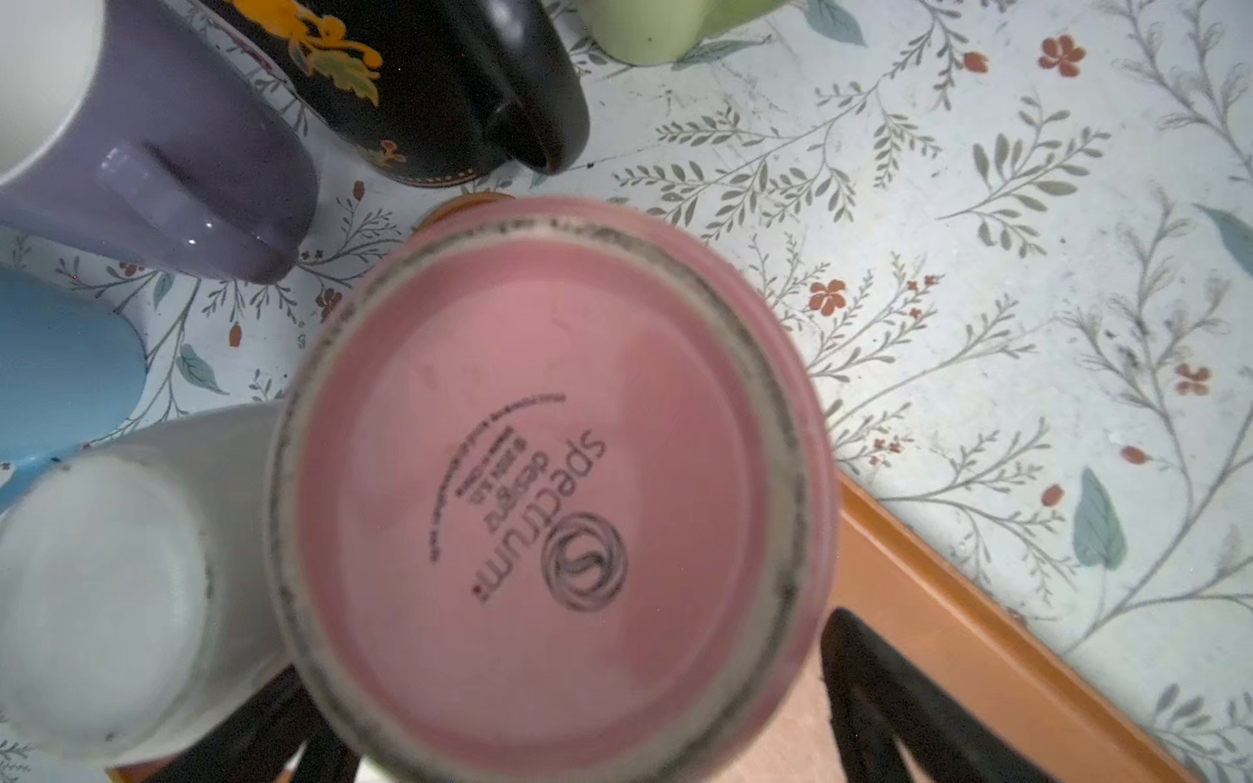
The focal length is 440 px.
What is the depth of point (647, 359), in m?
0.06
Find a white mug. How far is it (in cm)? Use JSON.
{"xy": [141, 643], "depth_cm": 8.0}
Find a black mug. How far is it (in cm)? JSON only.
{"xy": [446, 88], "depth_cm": 14.7}
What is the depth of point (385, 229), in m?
0.20
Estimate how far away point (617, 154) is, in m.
0.19
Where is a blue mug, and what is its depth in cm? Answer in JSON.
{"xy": [98, 363], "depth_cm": 18.5}
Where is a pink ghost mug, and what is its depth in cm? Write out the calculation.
Position in the image: (558, 354)
Edges: (268, 491), (837, 491)
Span in the image = 837 - 268 = 569 px
Physical span ~ 7.9 cm
Depth = focal length * physical span / span in the image = 440 * 7.9 / 569 = 6.1 cm
